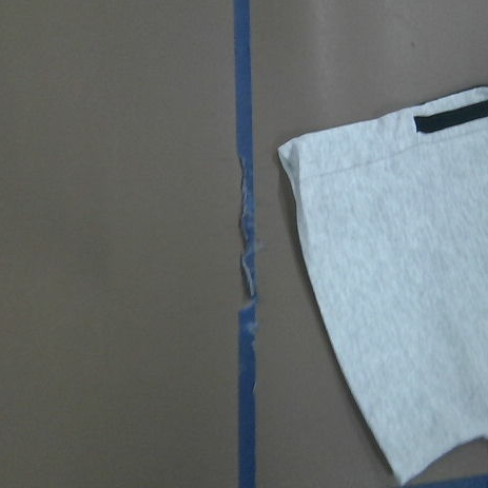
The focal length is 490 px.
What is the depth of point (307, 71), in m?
0.31
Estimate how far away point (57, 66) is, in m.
0.27
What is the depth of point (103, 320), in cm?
26.7
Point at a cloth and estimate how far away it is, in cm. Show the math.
Location: (442, 208)
Edges: (433, 100), (433, 460)
Size in the image = 460 − 100 = 360 px
Physical size ≈ 23.5 cm
Depth = focal length × physical size ÷ size in the image = 490 × 23.5 ÷ 360 = 32.0 cm
